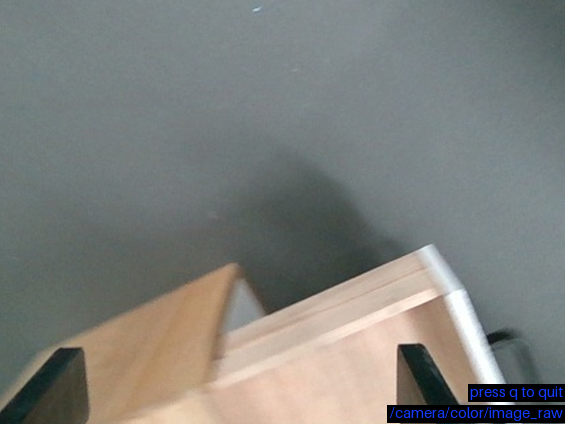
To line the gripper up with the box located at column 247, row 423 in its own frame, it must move 7 inches down.
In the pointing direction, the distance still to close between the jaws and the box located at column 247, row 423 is 11 inches.
